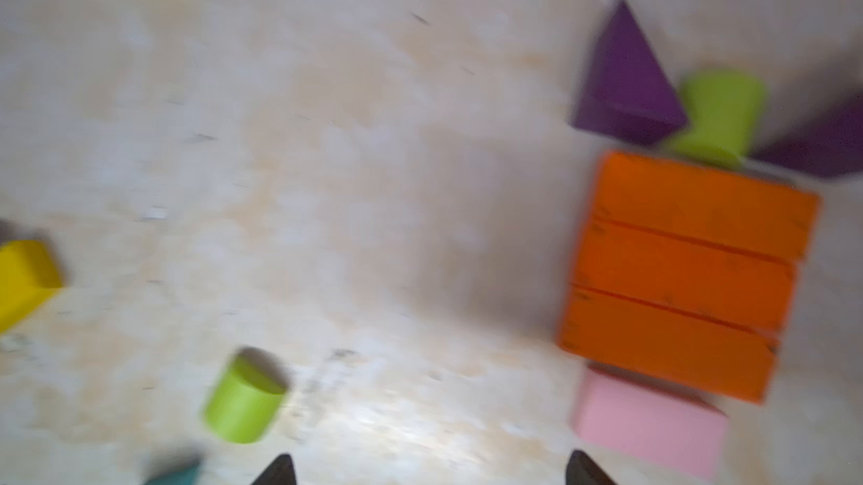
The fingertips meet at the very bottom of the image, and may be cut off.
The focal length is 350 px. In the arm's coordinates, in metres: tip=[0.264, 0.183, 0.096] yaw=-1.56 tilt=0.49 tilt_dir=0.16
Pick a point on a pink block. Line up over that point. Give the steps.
Pink block: pixel (663, 428)
Going straight down, the gripper lands at: (436, 386)
Error right in the picture ≈ 0.104 m
Error up in the picture ≈ -0.011 m
Picture right, in the arm's axes = (cos(yaw), sin(yaw)) = (cos(-1.56), sin(-1.56)) = (0.011, -1.000)
Picture up, in the arm's axes = (-sin(yaw), cos(yaw)) = (1.000, 0.011)
Move = error right × picture right + error up × picture up = 0.104 × (0.011, -1.000) + (-0.011) × (1.000, 0.011) = (-0.010, -0.104) m
New position = tip + move = (0.264, 0.183) + (-0.010, -0.104) = (0.254, 0.079) m
Length of the move = √((-0.010)² + (-0.104)²) = 0.104 m
Lined up before moving (within 0.02 m)? 0.104 ≥ 0.02, so no
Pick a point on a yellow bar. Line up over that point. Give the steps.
Yellow bar: pixel (14, 279)
Going straight down, the gripper lands at: (436, 386)
Error right in the picture ≈ -0.225 m
Error up in the picture ≈ 0.051 m
Picture right, in the arm's axes = (cos(yaw), sin(yaw)) = (cos(-1.56), sin(-1.56)) = (0.011, -1.000)
Picture up, in the arm's axes = (-sin(yaw), cos(yaw)) = (1.000, 0.011)
Move = error right × picture right + error up × picture up = -0.225 × (0.011, -1.000) + 0.051 × (1.000, 0.011) = (0.049, 0.226) m
New position = tip + move = (0.264, 0.183) + (0.049, 0.226) = (0.313, 0.409) m
Length of the move = √(0.049² + 0.226²) = 0.231 m
Lined up before moving (within 0.02 m)? 0.231 ≥ 0.02, so no
